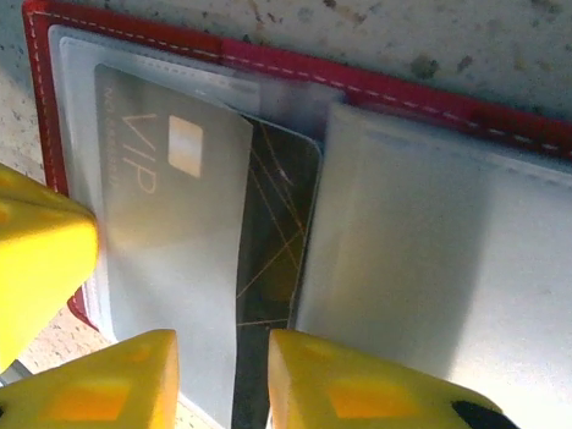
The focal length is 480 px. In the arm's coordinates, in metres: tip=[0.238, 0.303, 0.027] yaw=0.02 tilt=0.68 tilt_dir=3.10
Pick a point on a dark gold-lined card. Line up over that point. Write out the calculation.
Dark gold-lined card: pixel (278, 232)
Spot straight below the gripper: (255, 322)
Error right in the picture ≈ 0.004 m
Error up in the picture ≈ 0.024 m
Picture right, in the arm's axes = (cos(yaw), sin(yaw)) = (cos(0.02), sin(0.02)) = (1.000, 0.020)
Picture up, in the arm's axes = (-sin(yaw), cos(yaw)) = (-0.020, 1.000)
Move = error right · picture right + error up · picture up = 0.004 · (1.000, 0.020) + 0.024 · (-0.020, 1.000) = (0.004, 0.024) m
New position = tip + move = (0.238, 0.303) + (0.004, 0.024) = (0.242, 0.327) m
Length of the move = √(0.004² + 0.024²) = 0.024 m
Already lined up (within 0.02 m)? 0.024 ≥ 0.02, so no
